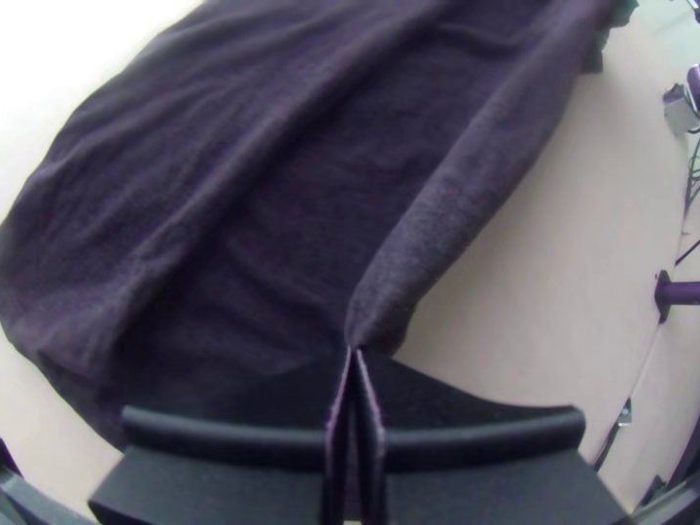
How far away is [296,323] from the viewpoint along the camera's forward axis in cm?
18.9

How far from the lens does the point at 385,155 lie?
20.8cm

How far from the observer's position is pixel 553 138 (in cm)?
24.9

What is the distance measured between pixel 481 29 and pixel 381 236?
216 mm

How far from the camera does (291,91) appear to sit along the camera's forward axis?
185mm

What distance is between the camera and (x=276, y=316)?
187 mm

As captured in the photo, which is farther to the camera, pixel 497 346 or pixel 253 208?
pixel 497 346

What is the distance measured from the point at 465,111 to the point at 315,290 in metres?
0.172

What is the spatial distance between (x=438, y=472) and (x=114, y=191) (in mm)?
216

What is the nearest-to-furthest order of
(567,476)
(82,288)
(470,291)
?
(567,476) → (82,288) → (470,291)

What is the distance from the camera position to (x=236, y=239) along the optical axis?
18.2 cm

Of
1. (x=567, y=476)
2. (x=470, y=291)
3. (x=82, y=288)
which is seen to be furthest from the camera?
(x=470, y=291)

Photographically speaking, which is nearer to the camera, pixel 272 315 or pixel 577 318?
pixel 272 315

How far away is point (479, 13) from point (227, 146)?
25.9 centimetres

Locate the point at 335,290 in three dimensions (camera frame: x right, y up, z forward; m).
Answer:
(-0.008, -0.016, 0.197)

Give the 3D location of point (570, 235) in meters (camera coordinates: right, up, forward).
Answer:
(0.189, 0.024, 0.244)

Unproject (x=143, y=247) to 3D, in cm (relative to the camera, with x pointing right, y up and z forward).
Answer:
(-11.7, 0.9, 16.4)

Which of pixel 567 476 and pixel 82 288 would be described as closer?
pixel 567 476

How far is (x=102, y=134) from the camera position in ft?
0.540

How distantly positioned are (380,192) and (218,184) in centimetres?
9.8

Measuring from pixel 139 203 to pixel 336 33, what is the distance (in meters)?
0.173

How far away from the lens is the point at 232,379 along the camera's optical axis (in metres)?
0.176

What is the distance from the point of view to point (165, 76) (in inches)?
7.05
